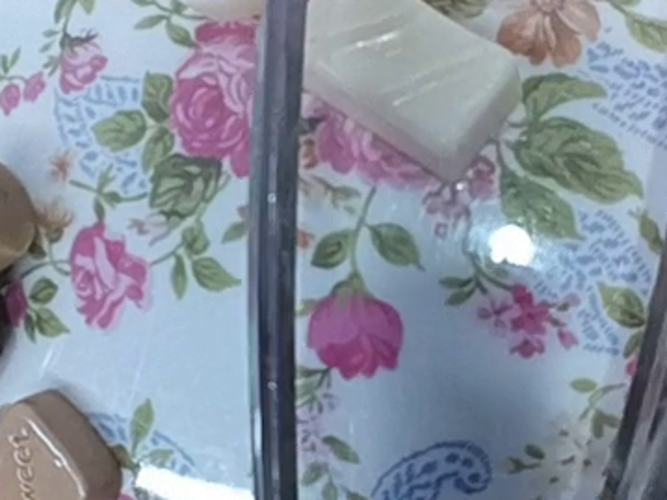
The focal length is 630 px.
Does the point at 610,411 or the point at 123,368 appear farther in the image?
the point at 123,368

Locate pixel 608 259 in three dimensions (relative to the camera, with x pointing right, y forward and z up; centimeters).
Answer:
(4.3, 9.4, -0.1)

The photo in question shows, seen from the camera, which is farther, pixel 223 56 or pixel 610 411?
pixel 223 56

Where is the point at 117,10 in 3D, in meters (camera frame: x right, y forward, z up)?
(-0.046, 0.121, 0.050)

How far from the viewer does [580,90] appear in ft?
0.319

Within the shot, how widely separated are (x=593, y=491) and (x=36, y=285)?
0.364 feet

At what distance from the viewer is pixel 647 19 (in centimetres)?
9.6

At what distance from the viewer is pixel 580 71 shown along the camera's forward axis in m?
0.098

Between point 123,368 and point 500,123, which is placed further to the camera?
point 123,368

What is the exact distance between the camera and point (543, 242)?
3.79 inches

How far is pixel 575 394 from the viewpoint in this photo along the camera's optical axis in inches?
3.65

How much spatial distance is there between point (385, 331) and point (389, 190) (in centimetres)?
2.3

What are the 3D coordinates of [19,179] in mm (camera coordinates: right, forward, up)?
(-66, 121, 16)

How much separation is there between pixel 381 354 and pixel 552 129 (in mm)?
46

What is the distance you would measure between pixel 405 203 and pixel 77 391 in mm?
72

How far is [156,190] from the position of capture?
11.3 centimetres

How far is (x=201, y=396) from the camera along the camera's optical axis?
0.107 metres

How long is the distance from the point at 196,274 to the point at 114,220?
2.1 centimetres

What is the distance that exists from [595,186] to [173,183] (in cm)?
7.3

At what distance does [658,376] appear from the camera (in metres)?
0.088

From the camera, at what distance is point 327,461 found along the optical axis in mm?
101
